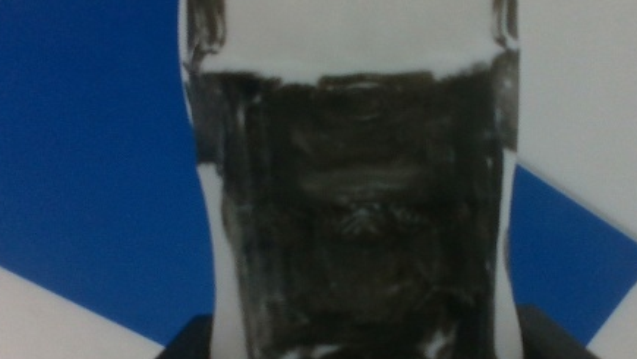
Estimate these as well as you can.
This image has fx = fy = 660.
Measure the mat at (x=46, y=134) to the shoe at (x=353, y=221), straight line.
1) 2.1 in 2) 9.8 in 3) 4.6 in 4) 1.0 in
3

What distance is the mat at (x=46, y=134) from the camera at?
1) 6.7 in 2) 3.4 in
1

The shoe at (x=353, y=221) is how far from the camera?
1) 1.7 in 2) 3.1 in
2

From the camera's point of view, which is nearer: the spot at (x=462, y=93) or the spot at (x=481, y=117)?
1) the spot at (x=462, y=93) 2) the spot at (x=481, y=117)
1

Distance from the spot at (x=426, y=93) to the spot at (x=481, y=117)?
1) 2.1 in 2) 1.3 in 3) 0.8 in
1

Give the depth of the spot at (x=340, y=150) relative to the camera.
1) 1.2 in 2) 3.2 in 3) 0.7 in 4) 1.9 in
2

